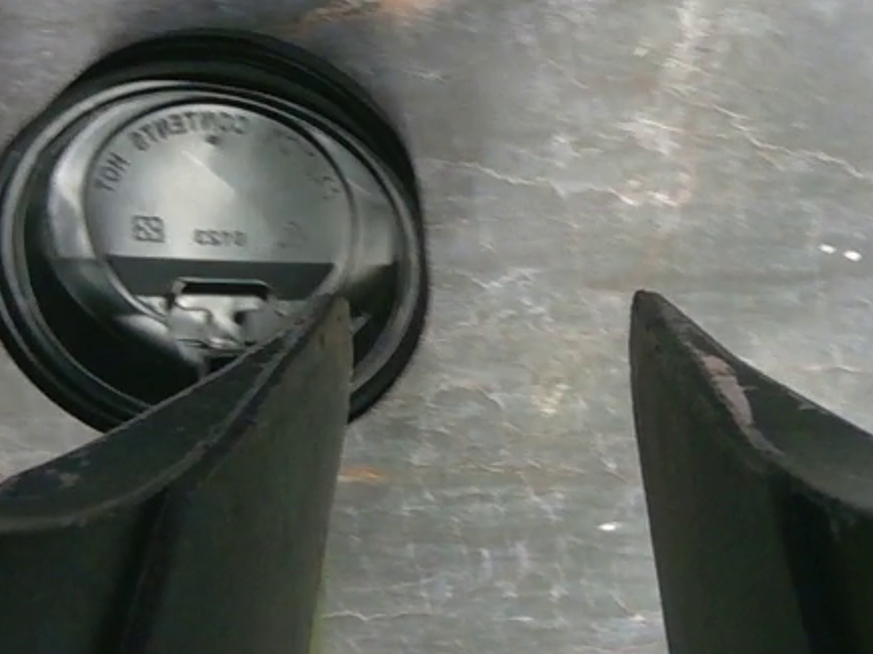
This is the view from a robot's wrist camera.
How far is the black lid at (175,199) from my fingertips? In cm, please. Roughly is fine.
8

